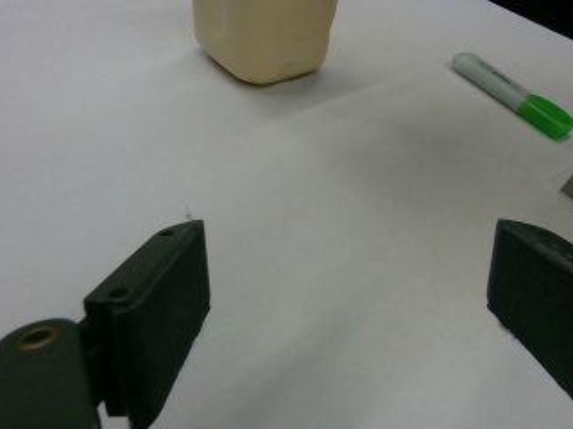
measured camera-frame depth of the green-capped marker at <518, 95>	31 centimeters
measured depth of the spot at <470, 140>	28 centimeters
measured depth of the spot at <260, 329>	16 centimeters
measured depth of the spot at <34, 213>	19 centimeters
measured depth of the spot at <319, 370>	15 centimeters
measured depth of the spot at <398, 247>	20 centimeters
